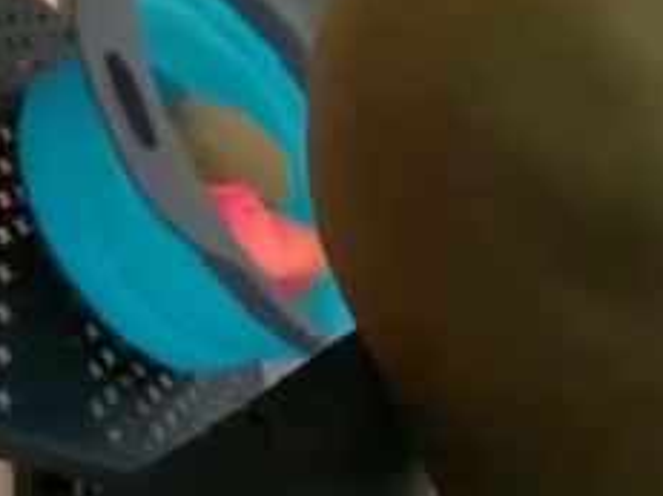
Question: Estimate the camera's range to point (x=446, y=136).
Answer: around 2.9 inches

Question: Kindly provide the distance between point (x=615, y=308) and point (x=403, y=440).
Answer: around 0.9 inches

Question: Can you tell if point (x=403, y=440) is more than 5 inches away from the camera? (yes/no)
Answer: no

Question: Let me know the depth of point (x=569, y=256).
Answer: around 2.9 inches

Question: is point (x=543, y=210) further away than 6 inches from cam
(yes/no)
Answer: no

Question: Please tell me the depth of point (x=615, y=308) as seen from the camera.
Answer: around 2.9 inches

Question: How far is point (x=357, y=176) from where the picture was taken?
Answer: around 3.2 inches

